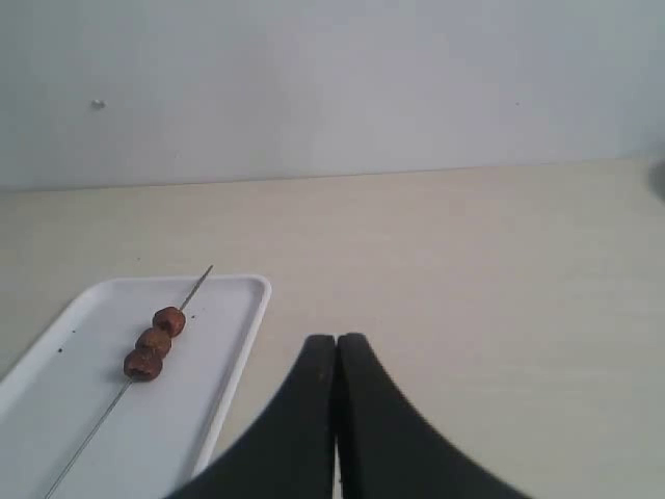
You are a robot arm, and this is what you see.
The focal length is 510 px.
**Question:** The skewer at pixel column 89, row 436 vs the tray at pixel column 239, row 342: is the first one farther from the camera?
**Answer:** no

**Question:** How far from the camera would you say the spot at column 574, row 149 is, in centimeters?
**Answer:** 62 centimeters

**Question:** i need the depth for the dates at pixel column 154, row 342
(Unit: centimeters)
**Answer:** 39 centimeters

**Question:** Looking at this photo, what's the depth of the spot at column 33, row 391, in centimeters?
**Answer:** 40 centimeters

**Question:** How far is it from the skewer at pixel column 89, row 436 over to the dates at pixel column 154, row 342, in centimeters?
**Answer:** 7 centimeters

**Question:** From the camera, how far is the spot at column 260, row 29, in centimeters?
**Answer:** 59 centimeters

